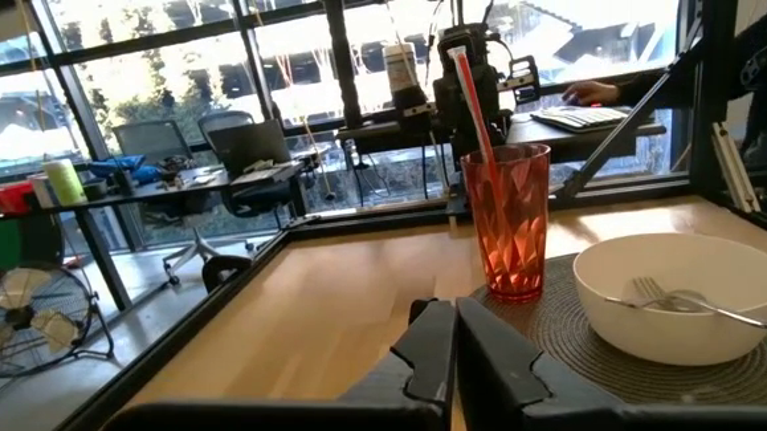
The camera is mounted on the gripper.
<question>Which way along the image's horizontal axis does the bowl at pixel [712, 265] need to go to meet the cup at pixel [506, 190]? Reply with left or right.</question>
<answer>left</answer>
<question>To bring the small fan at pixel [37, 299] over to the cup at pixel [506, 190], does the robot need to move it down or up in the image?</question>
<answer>up</answer>
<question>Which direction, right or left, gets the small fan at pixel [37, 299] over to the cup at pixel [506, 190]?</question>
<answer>right</answer>
